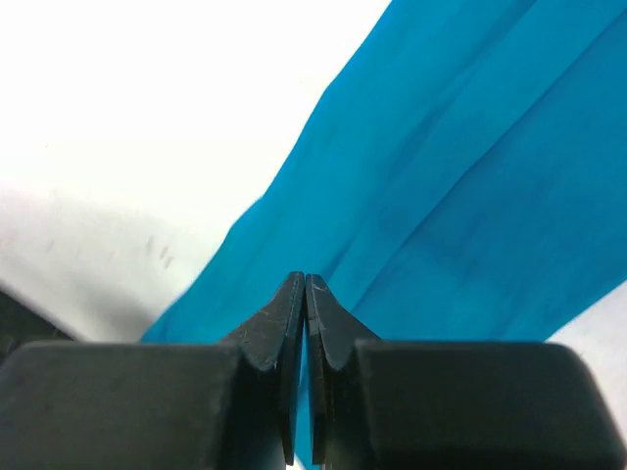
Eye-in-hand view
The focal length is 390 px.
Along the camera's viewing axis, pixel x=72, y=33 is 23 cm out.
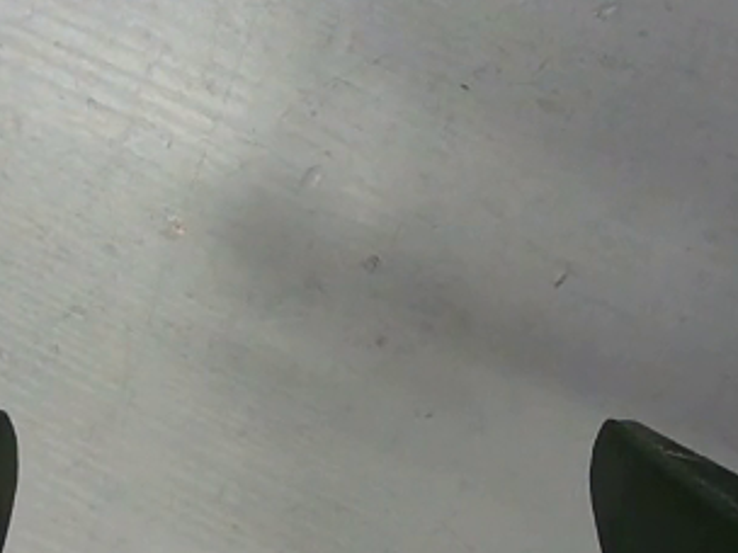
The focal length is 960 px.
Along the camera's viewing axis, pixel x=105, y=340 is 21 cm out.
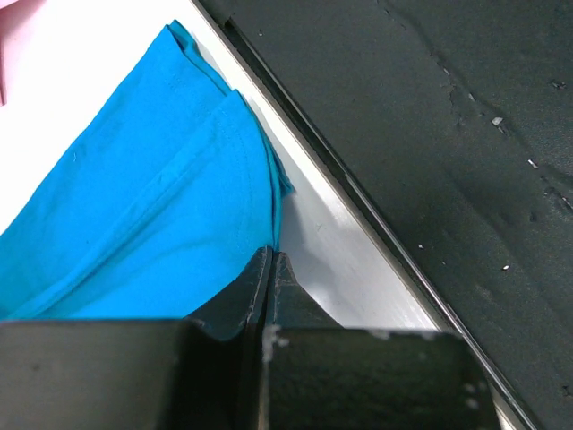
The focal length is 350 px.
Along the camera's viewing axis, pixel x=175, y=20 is 21 cm out.
